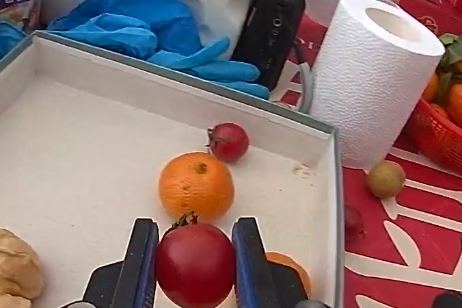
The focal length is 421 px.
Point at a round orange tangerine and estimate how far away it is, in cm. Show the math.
Location: (197, 184)
Opposite edges: (158, 184), (234, 189)
Apparent size = √((234 − 158)² + (189 − 184)²) = 76 px
True size ≈ 3.8 cm
Depth = focal length × true size ÷ apparent size = 421 × 3.8 ÷ 76 = 21.1 cm
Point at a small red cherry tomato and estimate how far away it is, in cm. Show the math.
Location: (228, 140)
Opposite edges: (213, 126), (243, 156)
Apparent size = √((243 − 213)² + (156 − 126)²) = 42 px
True size ≈ 2.5 cm
Depth = focal length × true size ÷ apparent size = 421 × 2.5 ÷ 42 = 25.1 cm
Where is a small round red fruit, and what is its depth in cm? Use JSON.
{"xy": [194, 267], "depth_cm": 10.3}
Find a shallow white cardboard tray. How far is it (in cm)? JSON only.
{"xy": [330, 180], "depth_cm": 22.8}
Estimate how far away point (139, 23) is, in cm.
27.8
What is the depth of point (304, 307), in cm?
7.8
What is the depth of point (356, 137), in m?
0.266
